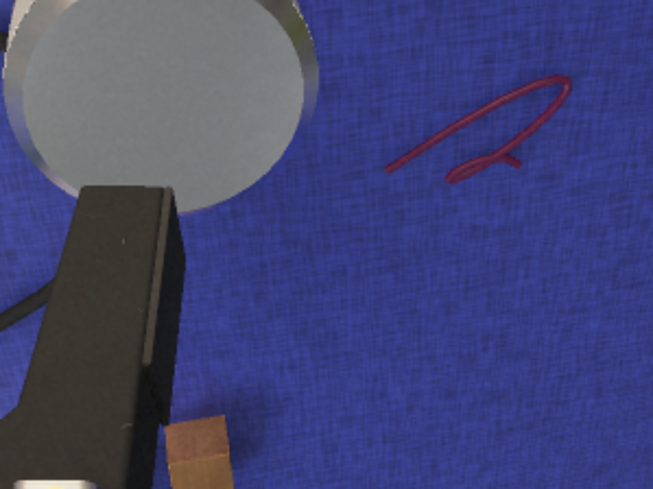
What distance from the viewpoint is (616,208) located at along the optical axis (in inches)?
16.51

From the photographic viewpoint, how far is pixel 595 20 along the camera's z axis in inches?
14.17

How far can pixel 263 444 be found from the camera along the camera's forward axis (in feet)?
1.53

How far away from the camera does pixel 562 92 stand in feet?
1.23

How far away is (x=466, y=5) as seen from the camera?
34.6 cm

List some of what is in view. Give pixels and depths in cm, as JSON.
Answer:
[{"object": "block", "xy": [199, 468], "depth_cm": 43.5}, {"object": "can", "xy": [153, 12], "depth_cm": 19.5}]

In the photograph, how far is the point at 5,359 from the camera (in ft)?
1.33
